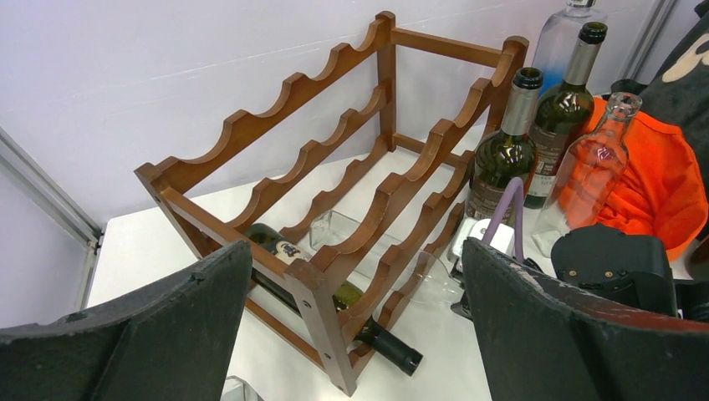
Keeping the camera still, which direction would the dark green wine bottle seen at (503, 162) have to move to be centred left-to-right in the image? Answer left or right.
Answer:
Left
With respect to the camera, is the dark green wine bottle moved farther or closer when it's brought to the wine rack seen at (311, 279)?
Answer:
Closer
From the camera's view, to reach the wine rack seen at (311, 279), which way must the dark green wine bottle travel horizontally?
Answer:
Left
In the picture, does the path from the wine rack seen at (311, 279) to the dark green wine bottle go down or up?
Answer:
Up
